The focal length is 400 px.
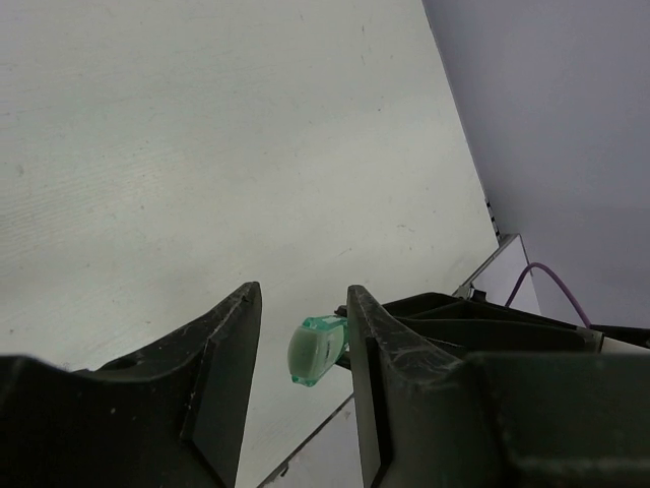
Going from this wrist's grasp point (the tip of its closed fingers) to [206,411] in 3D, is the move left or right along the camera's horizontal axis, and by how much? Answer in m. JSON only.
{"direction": "left", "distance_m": 0.017}

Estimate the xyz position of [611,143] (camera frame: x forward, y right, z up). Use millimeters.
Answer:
(586, 438, 154)

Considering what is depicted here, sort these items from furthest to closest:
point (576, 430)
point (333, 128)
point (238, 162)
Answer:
point (333, 128) → point (238, 162) → point (576, 430)

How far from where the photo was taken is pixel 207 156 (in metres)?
0.387

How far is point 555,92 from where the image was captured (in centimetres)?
60.5

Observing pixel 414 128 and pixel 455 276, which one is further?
pixel 455 276

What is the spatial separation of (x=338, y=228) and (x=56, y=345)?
308 mm

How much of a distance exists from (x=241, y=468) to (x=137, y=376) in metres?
0.381

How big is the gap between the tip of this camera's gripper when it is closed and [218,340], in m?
0.061

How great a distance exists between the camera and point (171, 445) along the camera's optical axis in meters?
0.064

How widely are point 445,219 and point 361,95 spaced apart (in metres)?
0.235

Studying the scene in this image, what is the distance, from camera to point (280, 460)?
41.4 cm

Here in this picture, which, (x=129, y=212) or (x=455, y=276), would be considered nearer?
(x=129, y=212)

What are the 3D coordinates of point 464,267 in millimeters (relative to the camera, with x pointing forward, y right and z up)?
(650, 240, -33)

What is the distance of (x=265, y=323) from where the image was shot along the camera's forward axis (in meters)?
0.414

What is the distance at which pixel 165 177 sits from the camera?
360 mm

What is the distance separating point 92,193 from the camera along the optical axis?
0.322 metres

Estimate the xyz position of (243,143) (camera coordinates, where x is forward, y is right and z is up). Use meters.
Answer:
(0.412, -0.077, 0.108)

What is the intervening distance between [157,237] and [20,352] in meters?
0.131

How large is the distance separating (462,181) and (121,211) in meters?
0.532

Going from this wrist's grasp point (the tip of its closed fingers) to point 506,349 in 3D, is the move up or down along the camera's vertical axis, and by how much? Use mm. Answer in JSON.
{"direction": "down", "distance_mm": 34}

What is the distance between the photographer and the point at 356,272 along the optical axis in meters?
0.500

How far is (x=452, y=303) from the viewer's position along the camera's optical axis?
24.4 cm

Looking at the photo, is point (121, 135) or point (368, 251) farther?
point (368, 251)

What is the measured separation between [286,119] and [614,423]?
0.450 meters

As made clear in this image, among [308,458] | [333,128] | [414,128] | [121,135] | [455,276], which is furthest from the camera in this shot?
[455,276]

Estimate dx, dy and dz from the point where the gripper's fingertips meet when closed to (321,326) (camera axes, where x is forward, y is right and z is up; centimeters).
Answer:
(1.3, 0.7, -1.5)
